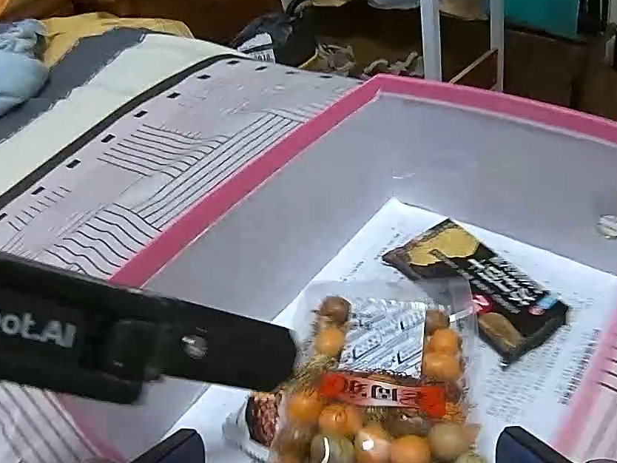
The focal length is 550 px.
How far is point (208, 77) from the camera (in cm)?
66.3
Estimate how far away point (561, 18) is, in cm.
121.9
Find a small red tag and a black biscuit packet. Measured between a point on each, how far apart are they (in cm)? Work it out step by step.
Small red tag: pixel (365, 393), depth ≈ 24.7 cm
Black biscuit packet: pixel (518, 316), depth ≈ 31.3 cm
Difference in the image plane ≈ 9.8 cm
Depth difference = 31.3 − 24.7 = 6.6 cm
Total distance = √(difference in the image plane² + depth difference²) = √(9.8² + 6.6²) = 11.8 cm
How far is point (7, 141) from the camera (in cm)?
64.8
